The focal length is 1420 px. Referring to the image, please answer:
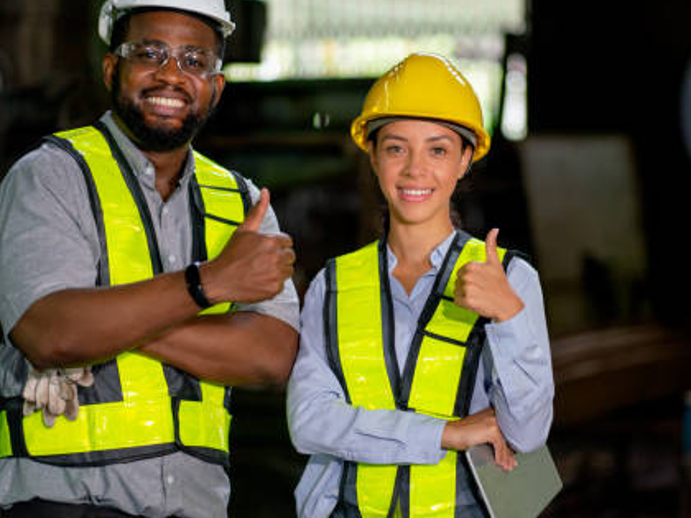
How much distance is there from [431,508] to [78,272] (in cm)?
72

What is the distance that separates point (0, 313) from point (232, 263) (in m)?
0.39

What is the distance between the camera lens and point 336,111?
26.4 feet

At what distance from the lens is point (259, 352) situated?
249cm

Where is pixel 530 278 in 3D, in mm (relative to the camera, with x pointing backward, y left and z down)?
(-2439, -319, 34)

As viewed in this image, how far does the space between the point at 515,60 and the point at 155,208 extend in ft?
24.4

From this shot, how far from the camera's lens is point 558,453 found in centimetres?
963

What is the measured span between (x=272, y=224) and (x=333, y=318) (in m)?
0.22

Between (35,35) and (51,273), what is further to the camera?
(35,35)

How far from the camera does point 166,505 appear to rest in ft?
7.81

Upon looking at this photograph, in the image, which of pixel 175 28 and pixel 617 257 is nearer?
pixel 175 28

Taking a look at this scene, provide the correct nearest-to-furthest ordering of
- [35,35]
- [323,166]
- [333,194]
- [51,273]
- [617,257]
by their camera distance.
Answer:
[51,273] → [323,166] → [617,257] → [333,194] → [35,35]

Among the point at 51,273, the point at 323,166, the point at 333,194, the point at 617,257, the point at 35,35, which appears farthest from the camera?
the point at 35,35

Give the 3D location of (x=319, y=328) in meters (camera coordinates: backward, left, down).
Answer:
(-2.56, 0.05, 0.12)

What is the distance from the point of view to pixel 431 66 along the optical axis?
2597 millimetres

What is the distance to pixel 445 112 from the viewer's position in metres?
2.53

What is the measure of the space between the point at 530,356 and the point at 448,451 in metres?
0.24

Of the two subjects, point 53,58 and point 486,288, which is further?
point 53,58

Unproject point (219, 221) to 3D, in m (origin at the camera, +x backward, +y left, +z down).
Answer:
(-2.60, 0.23, -0.07)

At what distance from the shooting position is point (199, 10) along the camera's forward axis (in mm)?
2552

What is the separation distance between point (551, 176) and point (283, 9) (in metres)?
7.05

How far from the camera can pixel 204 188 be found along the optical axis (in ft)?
8.59

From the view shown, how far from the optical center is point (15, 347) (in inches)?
93.4
